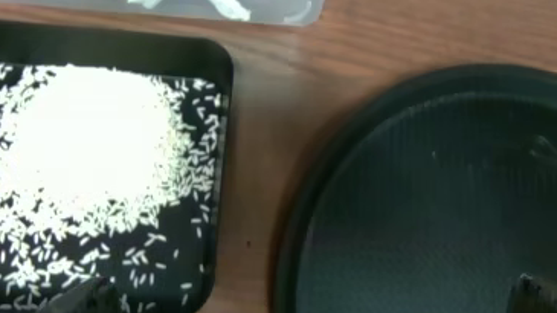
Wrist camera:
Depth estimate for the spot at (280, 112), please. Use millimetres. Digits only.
374
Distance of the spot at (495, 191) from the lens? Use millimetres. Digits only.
358
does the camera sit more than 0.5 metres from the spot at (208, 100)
No.
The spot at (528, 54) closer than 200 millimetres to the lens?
No.
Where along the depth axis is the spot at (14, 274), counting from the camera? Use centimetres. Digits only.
31.7
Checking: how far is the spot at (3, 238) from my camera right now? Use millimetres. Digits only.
323
